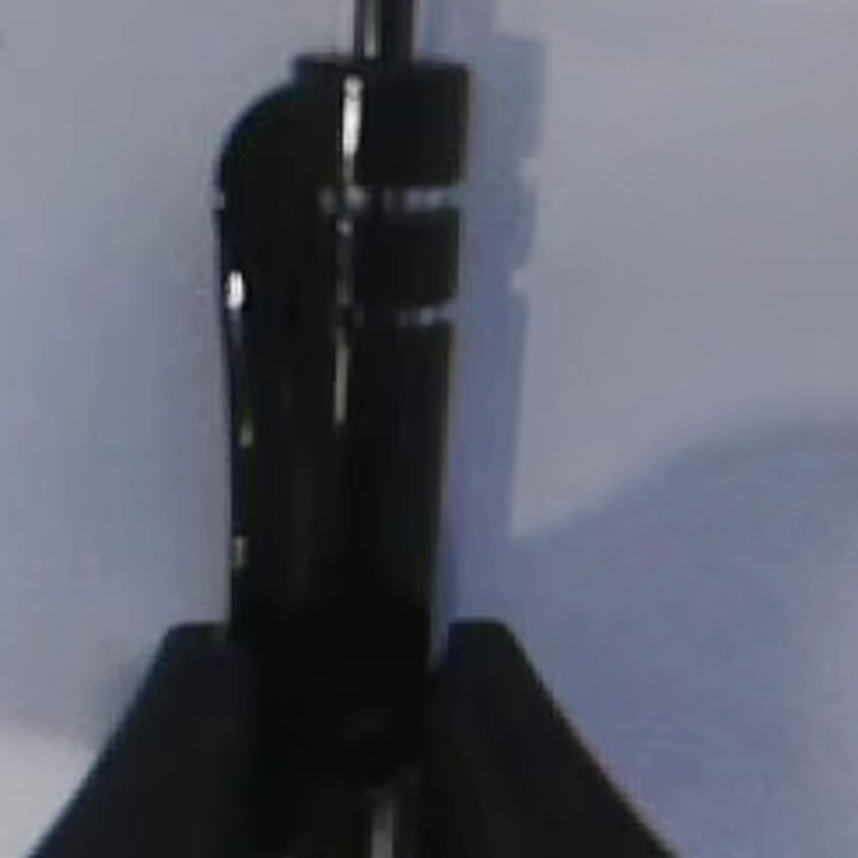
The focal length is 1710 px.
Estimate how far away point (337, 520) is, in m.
0.110
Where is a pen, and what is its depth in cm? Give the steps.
Pixel: (341, 173)
Opposite edges: (233, 560), (436, 572)
Size in the image = √((436 − 233)² + (572 − 560)²) = 203 px
Physical size ≈ 1.3 cm
Distance from the camera = focal length × physical size ÷ size in the image = 1710 × 1.3 ÷ 203 = 11.0 cm
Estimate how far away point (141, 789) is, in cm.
9.3
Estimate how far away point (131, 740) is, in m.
0.099
